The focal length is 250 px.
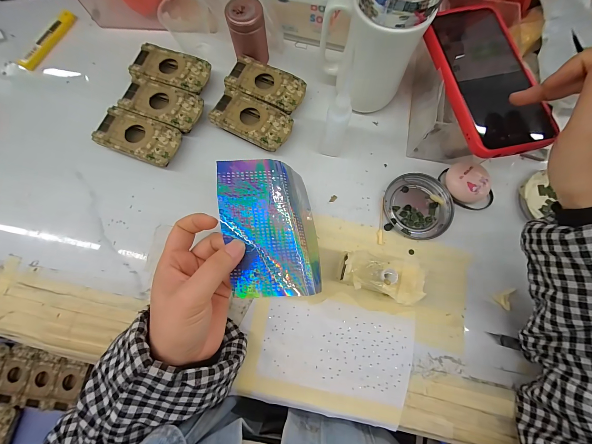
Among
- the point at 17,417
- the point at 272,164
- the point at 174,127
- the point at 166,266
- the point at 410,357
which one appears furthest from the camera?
the point at 17,417

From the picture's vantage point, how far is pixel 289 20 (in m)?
0.34

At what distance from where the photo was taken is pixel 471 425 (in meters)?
0.25

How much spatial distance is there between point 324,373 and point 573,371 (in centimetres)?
20.8

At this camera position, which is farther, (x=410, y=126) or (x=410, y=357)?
(x=410, y=126)

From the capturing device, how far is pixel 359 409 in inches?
9.88

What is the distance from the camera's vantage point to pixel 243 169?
8.93 inches

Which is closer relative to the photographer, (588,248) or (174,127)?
(588,248)

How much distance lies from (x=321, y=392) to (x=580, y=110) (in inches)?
12.27

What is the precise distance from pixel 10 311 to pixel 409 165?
482mm

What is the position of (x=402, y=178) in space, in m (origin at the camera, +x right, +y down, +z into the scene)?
(0.131, -0.054, 0.311)

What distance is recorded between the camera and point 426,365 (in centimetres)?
26.1

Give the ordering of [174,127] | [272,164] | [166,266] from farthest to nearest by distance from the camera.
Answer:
[174,127] → [272,164] → [166,266]

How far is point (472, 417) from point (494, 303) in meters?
0.12

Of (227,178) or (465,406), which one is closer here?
(227,178)

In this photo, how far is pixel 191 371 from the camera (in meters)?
0.18

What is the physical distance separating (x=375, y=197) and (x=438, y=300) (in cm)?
13.4

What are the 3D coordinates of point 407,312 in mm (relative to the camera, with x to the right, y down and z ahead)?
(120, 97, 273)

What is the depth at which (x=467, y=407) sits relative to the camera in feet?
0.83

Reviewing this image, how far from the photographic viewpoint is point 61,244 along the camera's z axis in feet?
0.94

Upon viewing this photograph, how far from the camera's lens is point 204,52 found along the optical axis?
35.0cm

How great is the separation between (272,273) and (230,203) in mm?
69

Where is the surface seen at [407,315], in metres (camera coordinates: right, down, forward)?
(0.121, 0.101, 0.273)
